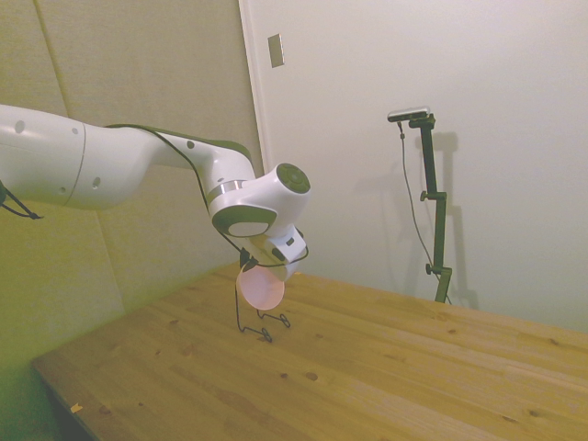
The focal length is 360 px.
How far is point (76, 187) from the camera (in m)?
0.42
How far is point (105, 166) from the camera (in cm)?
43.7
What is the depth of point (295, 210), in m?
0.64
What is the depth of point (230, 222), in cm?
59.2
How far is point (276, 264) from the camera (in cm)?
75.9
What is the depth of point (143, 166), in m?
0.49
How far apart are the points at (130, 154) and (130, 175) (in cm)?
2.8
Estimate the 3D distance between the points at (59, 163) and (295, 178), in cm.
34.0
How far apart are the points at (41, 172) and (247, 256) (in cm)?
48.0
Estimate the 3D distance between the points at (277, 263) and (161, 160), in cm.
31.2
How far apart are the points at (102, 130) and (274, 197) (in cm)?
26.6
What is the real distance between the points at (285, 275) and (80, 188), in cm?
42.8
